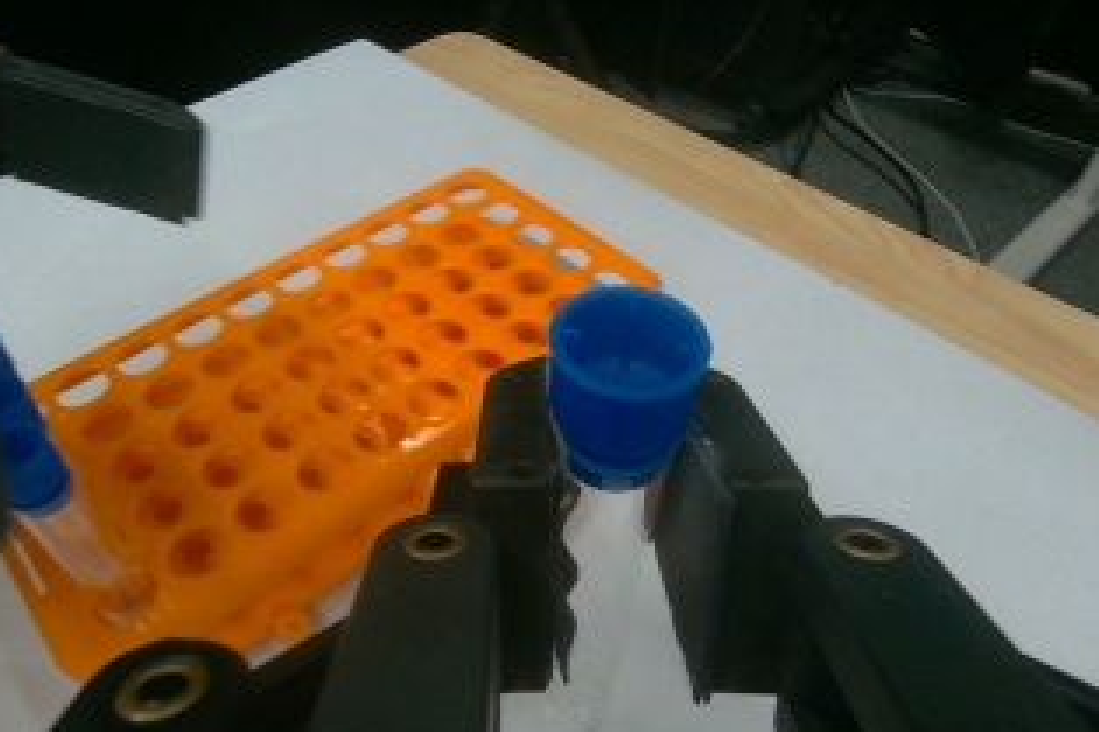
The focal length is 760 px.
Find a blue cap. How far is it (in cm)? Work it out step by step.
Position in the image: (652, 358)
Edge pixels: (630, 288), (630, 485)
Size in the image = 485 - 288 = 197 px
True size: about 2.2 cm
Distance = focal length * true size / size in the image = 760 * 2.2 / 197 = 8.5 cm
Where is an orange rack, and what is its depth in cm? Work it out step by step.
Position in the image: (260, 422)
Edge pixels: (19, 583), (646, 270)
Size in the image = sqrt((646 - 19)^2 + (583 - 270)^2) = 701 px
True size: about 24.0 cm
Distance = focal length * true size / size in the image = 760 * 24.0 / 701 = 26.0 cm
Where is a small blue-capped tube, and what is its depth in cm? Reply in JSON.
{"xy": [617, 320], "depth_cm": 7.8}
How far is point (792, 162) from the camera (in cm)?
161.1
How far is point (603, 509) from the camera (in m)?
0.091
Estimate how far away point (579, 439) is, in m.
0.081
